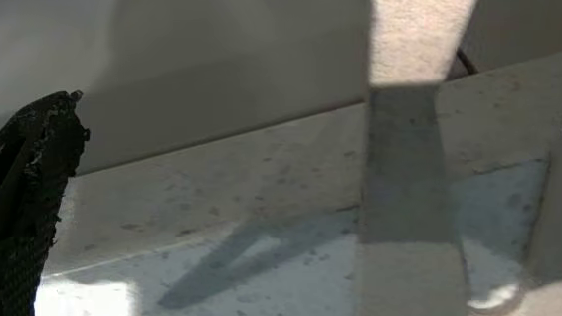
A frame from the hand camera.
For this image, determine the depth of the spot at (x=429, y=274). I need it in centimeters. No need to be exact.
17 cm
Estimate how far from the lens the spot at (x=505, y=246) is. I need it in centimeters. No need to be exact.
17 cm
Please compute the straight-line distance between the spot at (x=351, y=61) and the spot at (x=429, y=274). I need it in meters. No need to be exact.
0.11 m
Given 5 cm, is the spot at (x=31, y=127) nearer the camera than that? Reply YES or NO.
NO
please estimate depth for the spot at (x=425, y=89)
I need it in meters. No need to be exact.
0.14 m
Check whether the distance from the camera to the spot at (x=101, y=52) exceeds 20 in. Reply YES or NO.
NO
